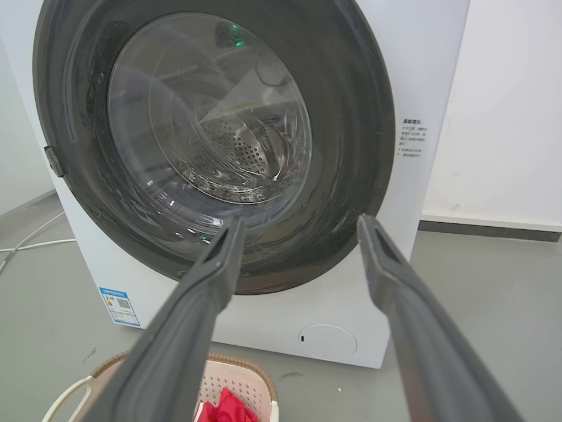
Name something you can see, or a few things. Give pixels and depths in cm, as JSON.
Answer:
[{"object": "basket", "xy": [240, 381], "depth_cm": 48.2}]

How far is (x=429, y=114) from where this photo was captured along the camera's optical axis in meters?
0.329

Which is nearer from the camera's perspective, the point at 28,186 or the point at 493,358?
the point at 493,358

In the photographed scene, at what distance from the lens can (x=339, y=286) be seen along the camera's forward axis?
0.488 metres

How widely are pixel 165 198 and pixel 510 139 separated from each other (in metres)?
0.973

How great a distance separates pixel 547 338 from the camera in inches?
24.64

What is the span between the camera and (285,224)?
431 millimetres

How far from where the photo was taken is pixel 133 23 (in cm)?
35.7

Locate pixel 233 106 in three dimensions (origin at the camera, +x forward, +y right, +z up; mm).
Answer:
(422, -69, 151)

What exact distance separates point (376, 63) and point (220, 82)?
0.221m

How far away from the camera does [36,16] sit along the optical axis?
387 millimetres

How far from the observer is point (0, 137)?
1111mm

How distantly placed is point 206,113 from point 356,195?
253 millimetres

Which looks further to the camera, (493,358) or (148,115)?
(493,358)

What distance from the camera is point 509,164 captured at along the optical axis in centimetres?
86.9

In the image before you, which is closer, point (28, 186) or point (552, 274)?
point (552, 274)

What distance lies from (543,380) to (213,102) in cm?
82.0

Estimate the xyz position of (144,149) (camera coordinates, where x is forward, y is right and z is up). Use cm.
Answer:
(46.9, -21.6, 9.8)
